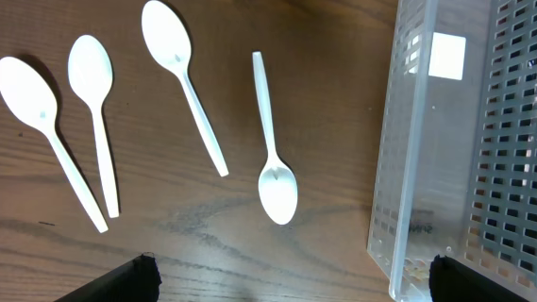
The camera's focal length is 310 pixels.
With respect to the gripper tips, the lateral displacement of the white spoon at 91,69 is 18.2 cm left.
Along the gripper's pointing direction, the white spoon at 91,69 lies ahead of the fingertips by 21.4 cm.
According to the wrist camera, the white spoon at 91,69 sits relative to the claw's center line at 2.9 cm up.
